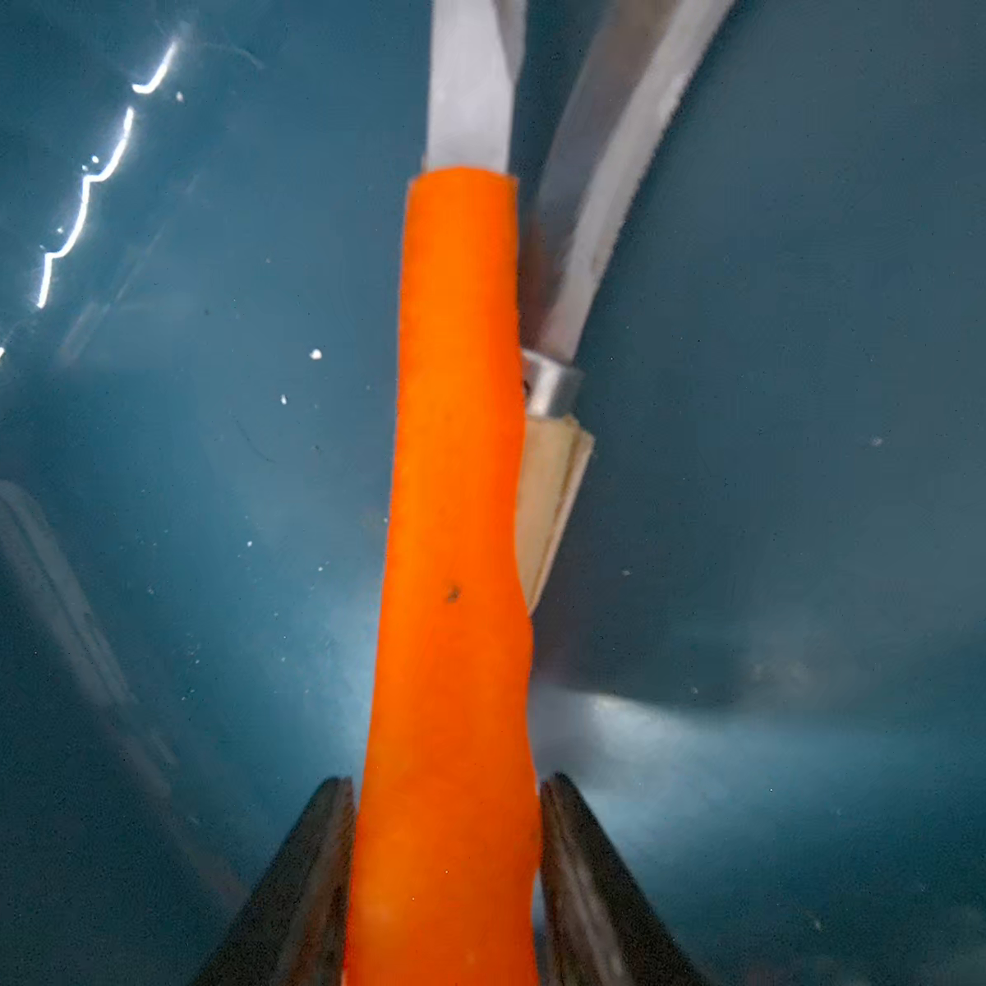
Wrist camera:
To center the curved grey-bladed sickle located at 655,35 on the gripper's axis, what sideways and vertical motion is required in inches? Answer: right by 1.1 in and up by 4.2 in
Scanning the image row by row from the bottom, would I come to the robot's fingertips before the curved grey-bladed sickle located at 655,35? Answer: yes
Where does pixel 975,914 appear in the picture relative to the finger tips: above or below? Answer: below
